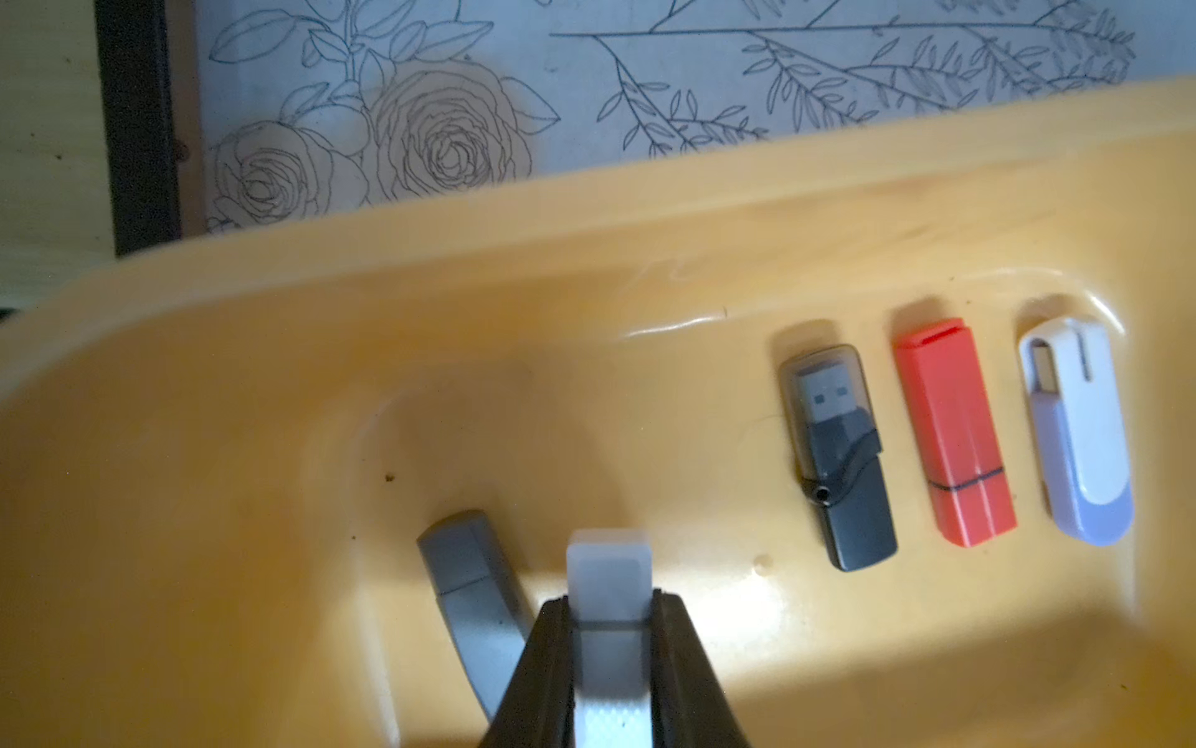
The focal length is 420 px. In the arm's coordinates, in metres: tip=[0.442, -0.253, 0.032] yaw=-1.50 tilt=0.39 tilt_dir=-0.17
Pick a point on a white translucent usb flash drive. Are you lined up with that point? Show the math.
White translucent usb flash drive: at (608, 569)
Going straight down, the gripper lands at: (601, 610)
Offset right in the picture ≈ 0.001 m
Offset up in the picture ≈ 0.014 m
Picture right, in the arm's axes = (cos(yaw), sin(yaw)) = (cos(-1.50), sin(-1.50)) = (0.071, -0.997)
Picture up, in the arm's axes = (-sin(yaw), cos(yaw)) = (0.997, 0.071)
Move = offset right * picture right + offset up * picture up = 0.001 * (0.071, -0.997) + 0.014 * (0.997, 0.071) = (0.014, 0.000) m
Target = tip + move = (0.442, -0.253) + (0.014, 0.000) = (0.456, -0.253) m
Length of the move = sqrt(0.014^2 + 0.000^2) = 0.014 m
Lined up (within 0.02 m)? 0.014 < 0.02, so yes
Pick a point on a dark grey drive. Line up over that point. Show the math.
Dark grey drive: at (842, 465)
Going straight down, the gripper lands at: (601, 610)
Offset right in the picture ≈ 0.061 m
Offset up in the picture ≈ 0.028 m
Picture right, in the arm's axes = (cos(yaw), sin(yaw)) = (cos(-1.50), sin(-1.50)) = (0.071, -0.997)
Picture up, in the arm's axes = (-sin(yaw), cos(yaw)) = (0.997, 0.071)
Move = offset right * picture right + offset up * picture up = 0.061 * (0.071, -0.997) + 0.028 * (0.997, 0.071) = (0.032, -0.059) m
Target = tip + move = (0.442, -0.253) + (0.032, -0.059) = (0.474, -0.312) m
Length of the move = sqrt(0.032^2 + (-0.059)^2) = 0.067 m
Lined up before moving (within 0.02 m)? 0.067 >= 0.02, so no
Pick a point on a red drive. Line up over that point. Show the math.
Red drive: at (952, 435)
Going straight down, the gripper lands at: (601, 610)
Offset right in the picture ≈ 0.089 m
Offset up in the picture ≈ 0.035 m
Picture right, in the arm's axes = (cos(yaw), sin(yaw)) = (cos(-1.50), sin(-1.50)) = (0.071, -0.997)
Picture up, in the arm's axes = (-sin(yaw), cos(yaw)) = (0.997, 0.071)
Move = offset right * picture right + offset up * picture up = 0.089 * (0.071, -0.997) + 0.035 * (0.997, 0.071) = (0.041, -0.086) m
Target = tip + move = (0.442, -0.253) + (0.041, -0.086) = (0.483, -0.339) m
Length of the move = sqrt(0.041^2 + (-0.086)^2) = 0.095 m
Lined up before moving (within 0.02 m)? 0.095 >= 0.02, so no
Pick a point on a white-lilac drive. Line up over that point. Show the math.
White-lilac drive: at (1078, 427)
Going straight down, the gripper lands at: (601, 610)
Offset right in the picture ≈ 0.122 m
Offset up in the picture ≈ 0.036 m
Picture right, in the arm's axes = (cos(yaw), sin(yaw)) = (cos(-1.50), sin(-1.50)) = (0.071, -0.997)
Picture up, in the arm's axes = (-sin(yaw), cos(yaw)) = (0.997, 0.071)
Move = offset right * picture right + offset up * picture up = 0.122 * (0.071, -0.997) + 0.036 * (0.997, 0.071) = (0.045, -0.119) m
Target = tip + move = (0.442, -0.253) + (0.045, -0.119) = (0.487, -0.372) m
Length of the move = sqrt(0.045^2 + (-0.119)^2) = 0.127 m
Lined up before moving (within 0.02 m)? 0.127 >= 0.02, so no
